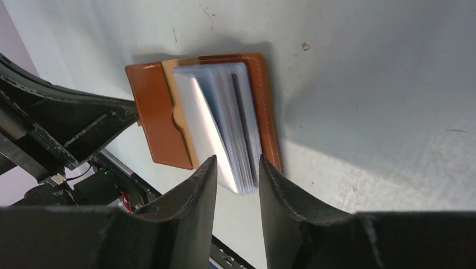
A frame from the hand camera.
Input: How big is the gap between the gripper tips and the wallet (mm)? Just the number.
Output: 47
